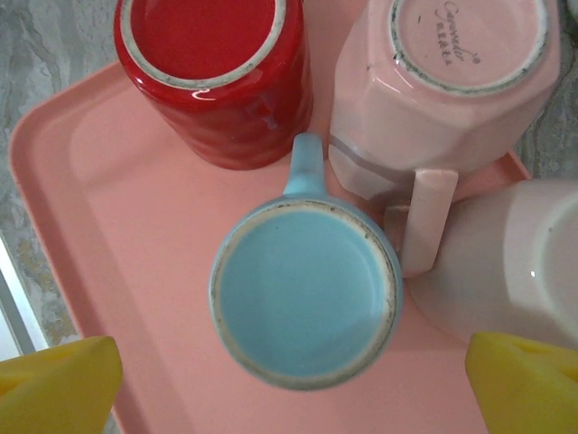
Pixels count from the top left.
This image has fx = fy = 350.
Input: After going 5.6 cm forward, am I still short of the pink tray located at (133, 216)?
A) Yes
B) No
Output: A
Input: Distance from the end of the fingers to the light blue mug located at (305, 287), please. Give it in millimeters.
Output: 21 mm
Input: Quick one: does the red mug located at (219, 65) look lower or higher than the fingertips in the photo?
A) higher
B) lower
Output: A
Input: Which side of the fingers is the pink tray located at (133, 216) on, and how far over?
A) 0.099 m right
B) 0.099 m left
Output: B
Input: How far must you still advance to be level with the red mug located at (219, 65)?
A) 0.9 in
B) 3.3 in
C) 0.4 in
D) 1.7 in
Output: B
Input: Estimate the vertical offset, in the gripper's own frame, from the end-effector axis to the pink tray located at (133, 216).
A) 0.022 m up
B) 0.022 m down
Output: B
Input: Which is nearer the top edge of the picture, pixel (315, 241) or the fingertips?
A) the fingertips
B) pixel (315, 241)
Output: B
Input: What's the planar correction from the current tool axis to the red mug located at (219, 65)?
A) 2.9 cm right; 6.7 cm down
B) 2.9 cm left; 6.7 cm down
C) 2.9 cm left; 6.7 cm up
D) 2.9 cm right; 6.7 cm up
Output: C
